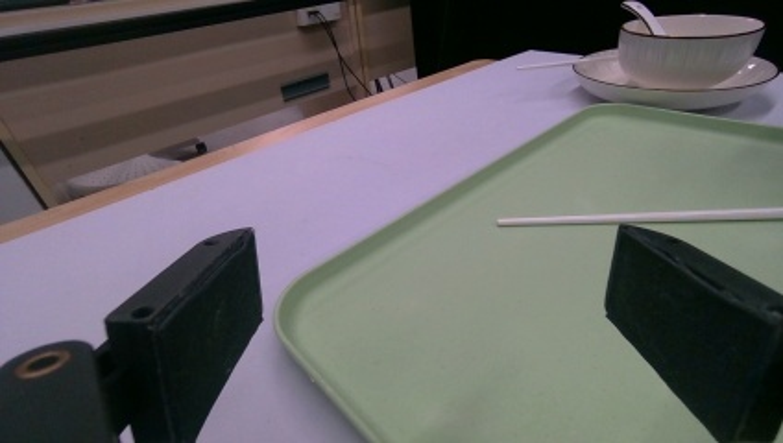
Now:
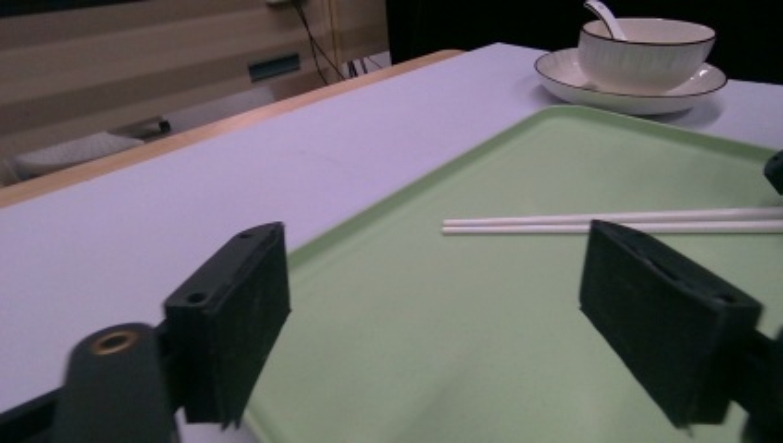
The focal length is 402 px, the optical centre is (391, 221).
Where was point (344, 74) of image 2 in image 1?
[371, 91]
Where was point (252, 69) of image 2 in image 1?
[284, 89]
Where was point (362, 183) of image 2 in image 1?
[412, 184]
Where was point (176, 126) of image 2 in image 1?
[211, 146]
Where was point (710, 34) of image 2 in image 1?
[759, 25]
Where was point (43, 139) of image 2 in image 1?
[94, 162]
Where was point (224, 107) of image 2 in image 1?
[258, 127]
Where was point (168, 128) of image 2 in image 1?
[205, 149]
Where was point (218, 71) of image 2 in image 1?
[253, 92]
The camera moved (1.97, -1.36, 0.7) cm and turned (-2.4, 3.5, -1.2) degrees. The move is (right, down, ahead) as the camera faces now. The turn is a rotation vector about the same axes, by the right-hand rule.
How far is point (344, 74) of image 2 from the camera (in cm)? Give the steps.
In image 1: (371, 91)
Lens distortion: small
With the camera's turn undone = (371, 91) rotated by (2.4, -3.5, 1.2) degrees = (349, 71)
Parallax in x = 349 - 344 = 5 px, too small to triangulate
Depth: about 159.6 cm
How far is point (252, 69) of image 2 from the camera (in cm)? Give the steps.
In image 1: (284, 89)
Lens distortion: small
With the camera's turn undone = (284, 89) rotated by (2.4, -3.5, 1.2) degrees = (258, 65)
Parallax in x = 258 - 252 = 6 px, too small to triangulate
Depth: about 135.1 cm
